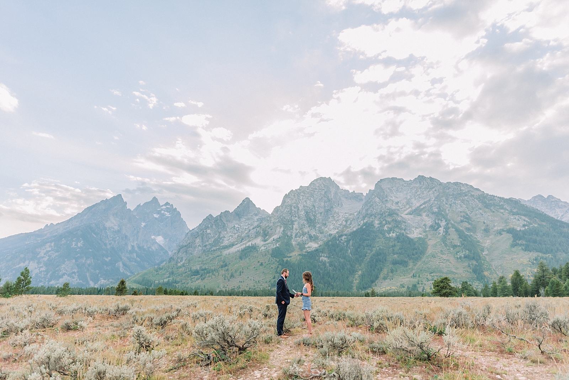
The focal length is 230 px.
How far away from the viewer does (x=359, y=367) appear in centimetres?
516

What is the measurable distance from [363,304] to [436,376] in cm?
1622

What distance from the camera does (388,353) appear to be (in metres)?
7.43

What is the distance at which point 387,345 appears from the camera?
7.71 m

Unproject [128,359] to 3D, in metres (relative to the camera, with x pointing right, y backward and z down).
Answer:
(-4.46, -6.55, 4.84)

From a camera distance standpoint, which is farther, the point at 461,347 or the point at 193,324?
the point at 193,324

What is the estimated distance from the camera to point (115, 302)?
18250 mm

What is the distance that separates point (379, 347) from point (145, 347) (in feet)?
26.9

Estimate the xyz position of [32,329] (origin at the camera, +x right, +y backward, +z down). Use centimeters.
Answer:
(-1168, -1066, 647)

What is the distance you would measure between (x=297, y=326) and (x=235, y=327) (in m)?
5.06

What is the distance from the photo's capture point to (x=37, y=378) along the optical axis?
4.78 m

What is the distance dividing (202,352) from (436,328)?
930 centimetres

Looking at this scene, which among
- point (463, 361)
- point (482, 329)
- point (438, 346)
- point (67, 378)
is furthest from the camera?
point (482, 329)

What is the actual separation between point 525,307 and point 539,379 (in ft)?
25.6

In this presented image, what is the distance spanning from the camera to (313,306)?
1823 centimetres

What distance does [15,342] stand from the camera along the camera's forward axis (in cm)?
805

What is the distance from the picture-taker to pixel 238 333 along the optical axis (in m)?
8.71

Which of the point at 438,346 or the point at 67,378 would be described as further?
the point at 438,346

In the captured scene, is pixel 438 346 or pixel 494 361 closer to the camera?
pixel 494 361

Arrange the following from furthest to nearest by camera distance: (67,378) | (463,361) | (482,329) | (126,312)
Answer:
(126,312), (482,329), (463,361), (67,378)

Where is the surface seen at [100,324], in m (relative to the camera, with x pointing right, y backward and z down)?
(-9.76, -12.18, 7.12)

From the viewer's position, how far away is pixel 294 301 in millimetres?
24531

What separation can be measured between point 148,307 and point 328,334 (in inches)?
553
